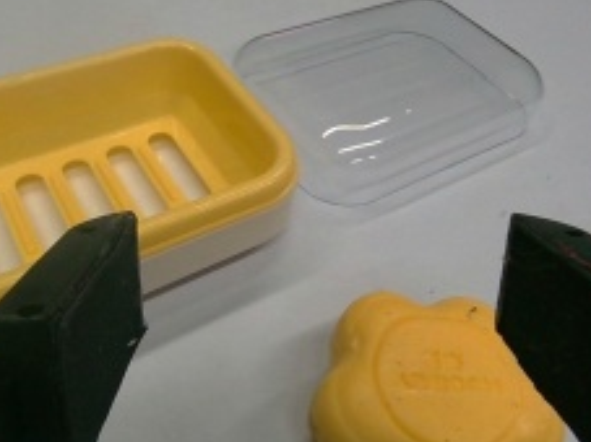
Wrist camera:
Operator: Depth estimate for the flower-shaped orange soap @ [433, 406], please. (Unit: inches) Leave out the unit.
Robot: 5.5
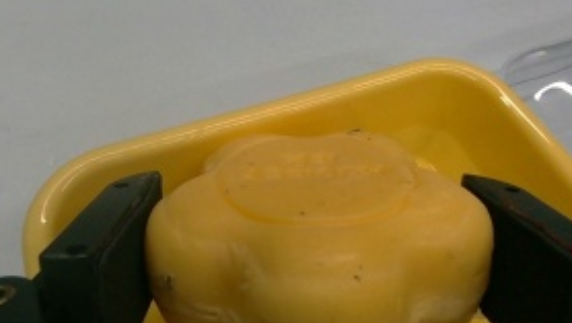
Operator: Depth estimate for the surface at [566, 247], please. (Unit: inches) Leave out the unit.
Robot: 2.7
